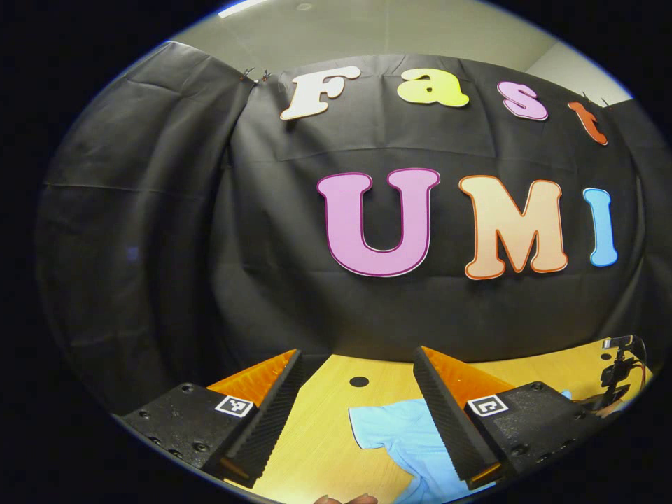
### Any idea how far the spot at column 368, row 208 is from the spot at column 523, row 195 in centimetres? Round it.
42 cm.

### Who's closer to the camera, the spot at column 368, row 208 or the spot at column 255, row 131?
The spot at column 368, row 208.

### The spot at column 325, row 350 or the spot at column 430, row 254: which one is nearer the camera?
The spot at column 430, row 254.

### Which is nearer in depth, the spot at column 523, row 195 or the spot at column 463, row 99?
The spot at column 523, row 195.

### How far is the spot at column 430, row 254 away from the spot at column 325, row 350 in centimetres? Round it.
44 cm.

